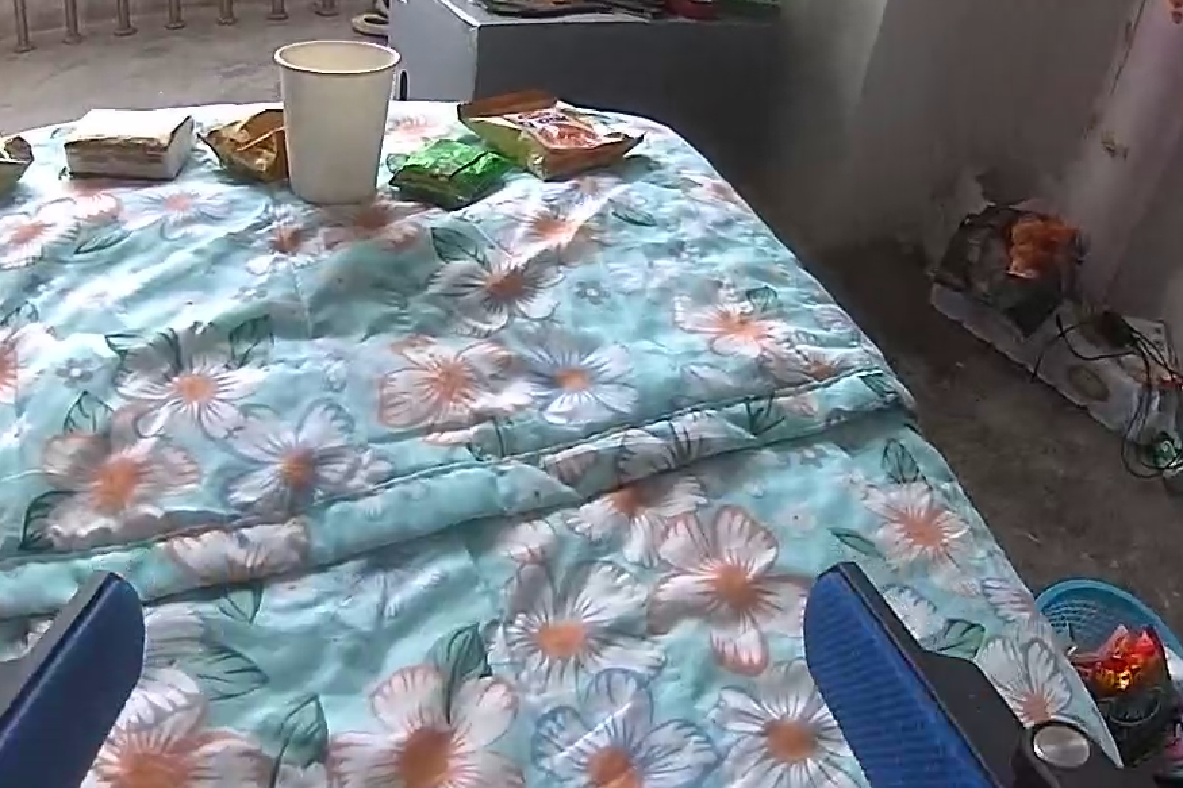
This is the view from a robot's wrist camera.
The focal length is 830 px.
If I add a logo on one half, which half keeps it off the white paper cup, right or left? Right.
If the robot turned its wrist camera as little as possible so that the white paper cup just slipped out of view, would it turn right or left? Right.
